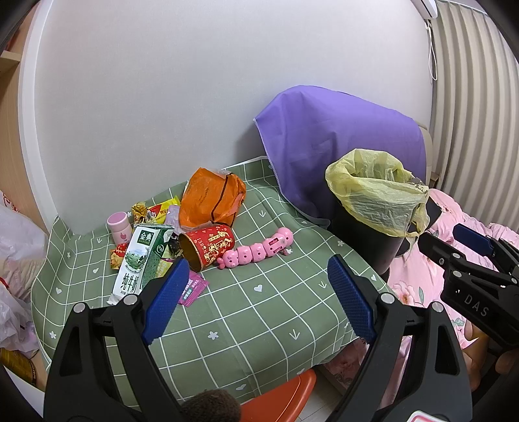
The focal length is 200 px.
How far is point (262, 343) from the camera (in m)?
0.21
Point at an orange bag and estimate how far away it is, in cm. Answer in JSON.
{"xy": [211, 200], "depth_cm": 40.6}
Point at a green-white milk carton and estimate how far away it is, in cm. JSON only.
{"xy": [138, 260], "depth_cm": 26.7}
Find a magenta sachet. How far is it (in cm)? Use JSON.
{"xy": [192, 290], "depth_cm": 27.4}
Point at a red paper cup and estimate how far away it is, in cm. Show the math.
Pixel: (208, 247)
Endpoints: (202, 228), (214, 262)
Apparent size = √((214 − 202)² + (262 − 228)²) = 36 px
Real size ≈ 5.9 cm
Depth = focal length × real size ÷ apparent size = 200 × 5.9 ÷ 36 = 32.8 cm
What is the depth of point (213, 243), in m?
0.31
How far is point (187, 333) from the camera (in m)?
0.22
